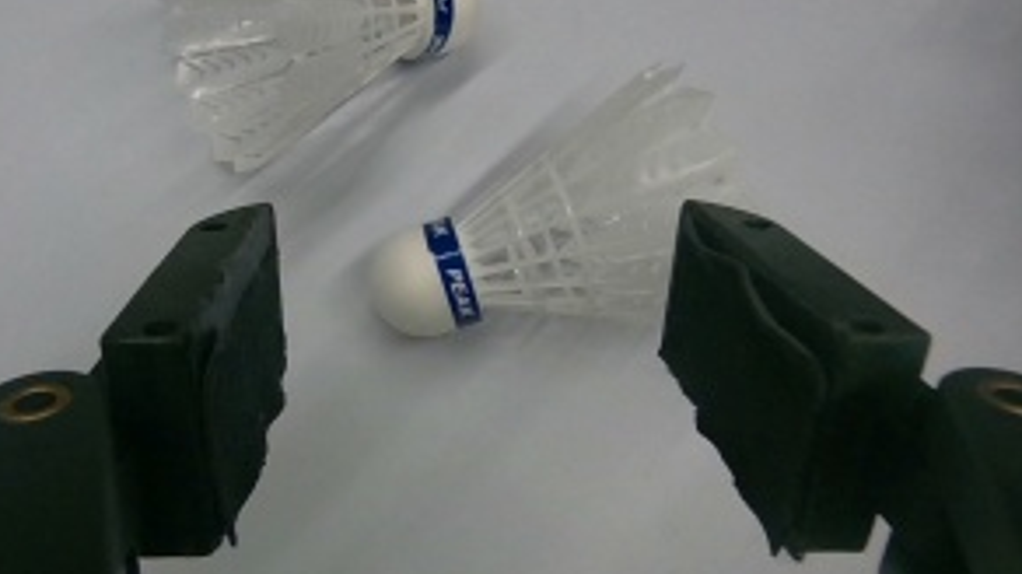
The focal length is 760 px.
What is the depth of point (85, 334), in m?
0.176
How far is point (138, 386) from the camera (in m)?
0.075
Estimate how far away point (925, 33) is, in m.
0.258
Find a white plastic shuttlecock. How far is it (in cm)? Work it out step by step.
Position in the image: (561, 246)
Edges: (440, 334), (729, 143)
Span in the image = √((729 - 440)² + (334 - 143)²) = 346 px
Real span ≈ 7.4 cm
Distance = focal length × real span / span in the image = 760 × 7.4 / 346 = 16.3 cm
